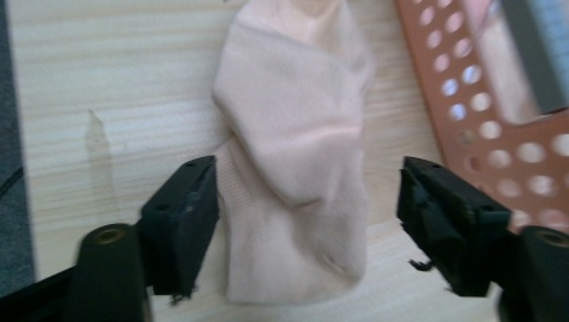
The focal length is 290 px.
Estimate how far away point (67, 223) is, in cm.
13.4
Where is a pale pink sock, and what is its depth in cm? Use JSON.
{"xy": [295, 154], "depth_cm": 14.0}
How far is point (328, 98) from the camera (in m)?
0.15
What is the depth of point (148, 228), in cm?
6.7
